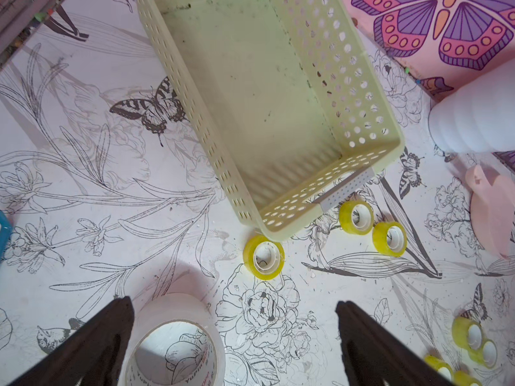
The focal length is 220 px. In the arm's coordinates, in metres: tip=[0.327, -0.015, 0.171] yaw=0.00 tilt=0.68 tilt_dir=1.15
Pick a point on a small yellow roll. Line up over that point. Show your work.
Small yellow roll: pixel (262, 253)
Spot straight below the gripper: (190, 257)
Gap right in the picture: about 0.090 m
Gap up in the picture: about 0.000 m
Picture right, in the arm's axes = (cos(yaw), sin(yaw)) = (cos(0.00), sin(0.00)) = (1.000, 0.000)
Picture up, in the arm's axes = (-sin(yaw), cos(yaw)) = (0.000, 1.000)
Move = gap right * picture right + gap up * picture up = 0.090 * (1.000, 0.000) + 0.000 * (0.000, 1.000) = (0.090, 0.000) m
Target = tip + move = (0.327, -0.015) + (0.090, 0.000) = (0.417, -0.015) m
Distance to move = sqrt(0.090^2 + 0.000^2) = 0.090 m
Already lined up (within 0.02 m)? 0.090 >= 0.02, so no
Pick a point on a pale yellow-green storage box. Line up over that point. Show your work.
Pale yellow-green storage box: pixel (269, 68)
Spot straight below the gripper: (190, 257)
Gap right in the picture: about 0.105 m
Gap up in the picture: about 0.241 m
Picture right, in the arm's axes = (cos(yaw), sin(yaw)) = (cos(0.00), sin(0.00)) = (1.000, 0.000)
Picture up, in the arm's axes = (-sin(yaw), cos(yaw)) = (0.000, 1.000)
Move = gap right * picture right + gap up * picture up = 0.105 * (1.000, 0.000) + 0.241 * (0.000, 1.000) = (0.105, 0.241) m
Target = tip + move = (0.327, -0.015) + (0.105, 0.241) = (0.432, 0.226) m
Distance to move = sqrt(0.105^2 + 0.241^2) = 0.263 m
Already lined up (within 0.02 m)? 0.263 >= 0.02, so no
